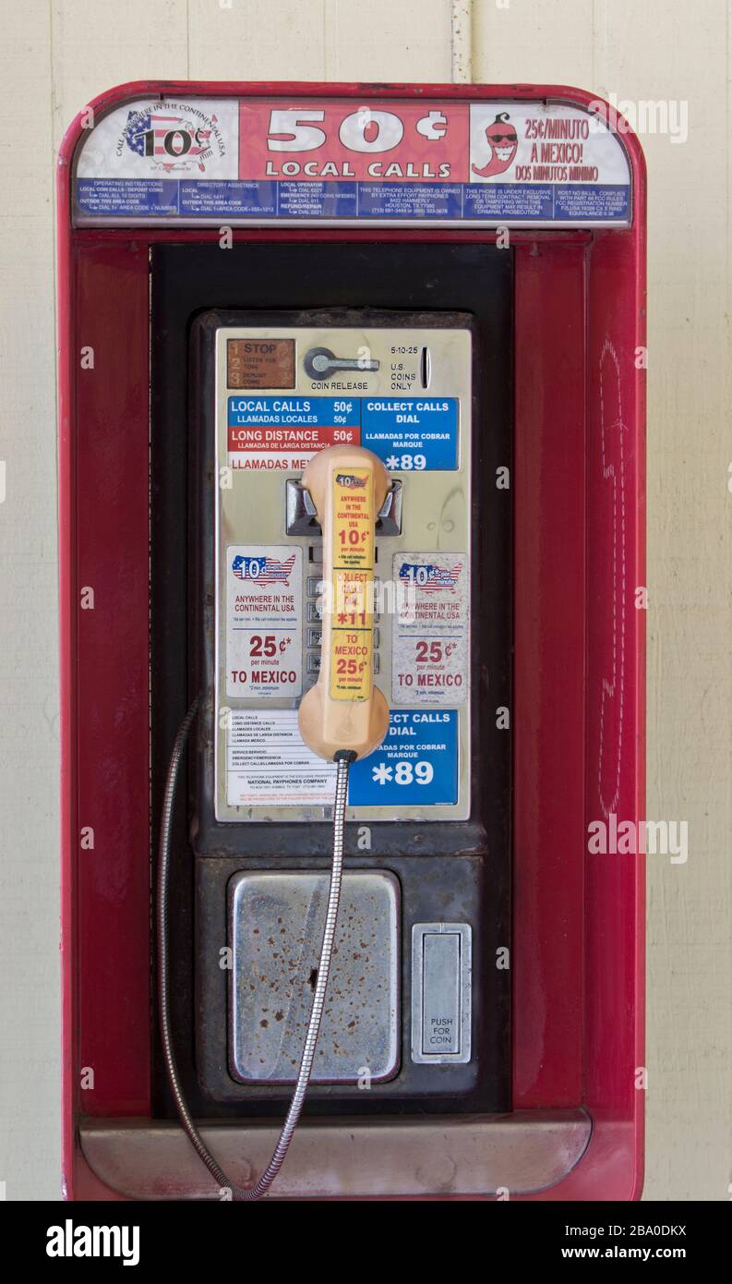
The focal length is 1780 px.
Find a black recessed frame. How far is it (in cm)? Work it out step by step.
Pixel: (184, 652)
Edges: (312, 248), (337, 1108)
Size in pixels = sqrt((337 - 312)^2 + (1108 - 248)^2) = 860 px
Real size ≈ 58.2 cm
Distance = focal length * real size / size in pixels = 1780 * 58.2 / 860 = 120.5 cm
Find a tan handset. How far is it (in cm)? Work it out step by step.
Pixel: (346, 602)
Edges: (343, 749), (349, 446)
Size in pixels = sqrt((349 - 343)^2 + (749 - 446)^2) = 303 px
Real size ≈ 19.2 cm
Distance = focal length * real size / size in pixels = 1780 * 19.2 / 303 = 112.8 cm
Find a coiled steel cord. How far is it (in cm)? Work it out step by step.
Pixel: (318, 987)
Edges: (195, 701), (245, 1198)
Size in pixels = sqrt((245 - 195)^2 + (1198 - 701)^2) = 500 px
Real size ≈ 32.3 cm
Distance = focal length * real size / size in pixels = 1780 * 32.3 / 500 = 115.0 cm
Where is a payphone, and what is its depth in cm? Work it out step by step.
Pixel: (352, 646)
Edges: (352, 91), (352, 1193)
Size in pixels = 1193 - 91 = 1102 px
Real size ≈ 73.8 cm
Distance = focal length * real size / size in pixels = 1780 * 73.8 / 1102 = 119.2 cm
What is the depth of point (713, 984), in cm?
141.0
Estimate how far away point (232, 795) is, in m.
1.176
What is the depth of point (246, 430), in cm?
116.5
